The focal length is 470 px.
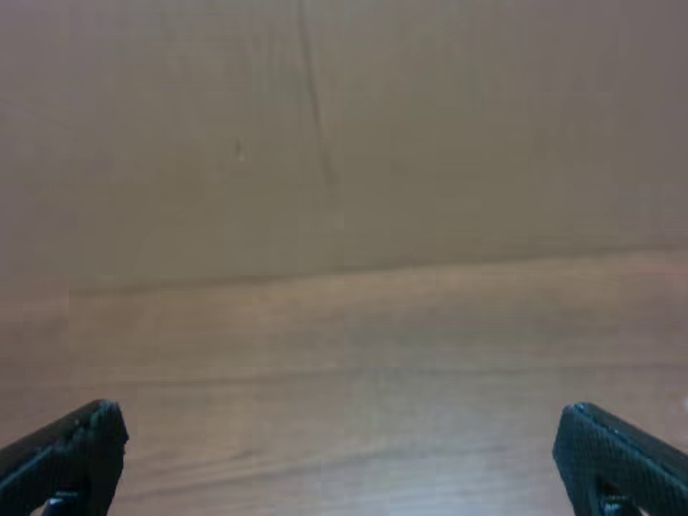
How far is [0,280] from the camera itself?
2.368ft

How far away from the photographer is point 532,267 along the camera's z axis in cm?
63.3

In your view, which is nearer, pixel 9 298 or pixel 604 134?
pixel 604 134

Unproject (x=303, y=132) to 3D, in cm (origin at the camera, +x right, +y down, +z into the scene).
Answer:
(-4.6, -14.2, 52.7)

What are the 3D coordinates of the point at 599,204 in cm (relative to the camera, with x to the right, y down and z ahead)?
(32.3, -6.8, 58.6)

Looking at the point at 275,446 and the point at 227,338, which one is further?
the point at 227,338

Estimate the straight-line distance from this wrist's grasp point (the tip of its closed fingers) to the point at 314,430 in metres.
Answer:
0.455

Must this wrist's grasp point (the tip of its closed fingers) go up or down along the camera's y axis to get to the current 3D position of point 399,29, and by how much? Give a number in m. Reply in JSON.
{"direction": "up", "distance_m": 0.254}

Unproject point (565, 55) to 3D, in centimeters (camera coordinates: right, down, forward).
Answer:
(22.0, -20.1, 45.9)

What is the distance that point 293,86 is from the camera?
0.488 m

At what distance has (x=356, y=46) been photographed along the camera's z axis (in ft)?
1.501

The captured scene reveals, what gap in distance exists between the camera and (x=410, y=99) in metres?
0.495

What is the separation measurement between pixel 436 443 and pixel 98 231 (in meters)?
0.522

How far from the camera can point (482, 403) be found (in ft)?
1.684

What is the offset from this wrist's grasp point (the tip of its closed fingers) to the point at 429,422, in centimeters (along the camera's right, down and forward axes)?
(9.4, 14.5, 41.3)

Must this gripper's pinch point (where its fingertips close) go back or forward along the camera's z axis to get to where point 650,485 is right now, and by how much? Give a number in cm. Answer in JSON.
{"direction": "back", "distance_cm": 2.7}

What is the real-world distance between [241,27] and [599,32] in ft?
1.133

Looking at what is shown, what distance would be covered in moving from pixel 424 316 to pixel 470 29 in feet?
1.105

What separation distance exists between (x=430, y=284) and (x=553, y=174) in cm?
20.8

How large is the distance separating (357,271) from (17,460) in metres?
0.614

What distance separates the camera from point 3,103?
20.14 inches

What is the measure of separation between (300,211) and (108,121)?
24.7 centimetres

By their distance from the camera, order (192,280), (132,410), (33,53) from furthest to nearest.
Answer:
(192,280), (132,410), (33,53)

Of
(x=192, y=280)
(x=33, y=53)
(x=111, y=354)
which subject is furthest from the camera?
(x=192, y=280)

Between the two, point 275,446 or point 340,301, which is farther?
point 340,301

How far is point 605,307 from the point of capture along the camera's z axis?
0.571 m

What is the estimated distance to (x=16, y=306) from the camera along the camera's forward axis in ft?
2.429
